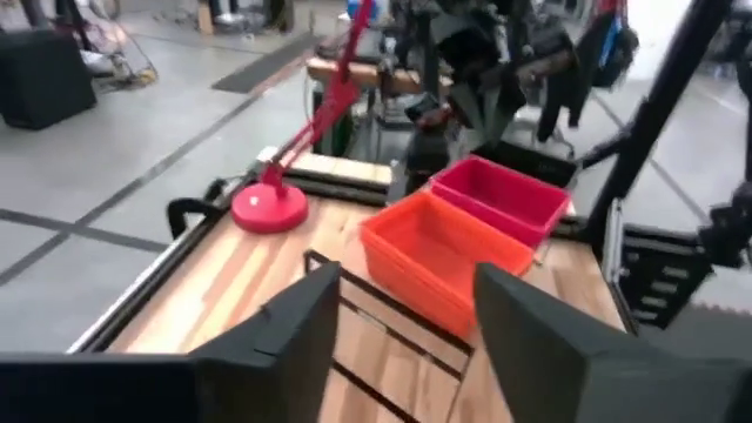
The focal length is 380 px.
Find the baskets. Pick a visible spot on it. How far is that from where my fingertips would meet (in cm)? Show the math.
Where the fingertips would meet: at (413, 281), depth ~ 11.0 cm
Baskets: at (452, 254), depth ~ 47.0 cm
Ahead = object depth - fingertip depth = 47.0 - 11.0 = 36.0 cm
Right of the fingertips ~ 8.2 cm
Down from the fingertips ~ 3.0 cm
Total distance = sqrt(ahead**2 + right**2 + down**2) = sqrt(36.0**2 + 8.2**2 + 3.0**2) = 37.0 cm
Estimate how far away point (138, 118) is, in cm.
313.6
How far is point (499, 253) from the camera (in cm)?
42.2
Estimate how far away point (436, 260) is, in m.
0.463
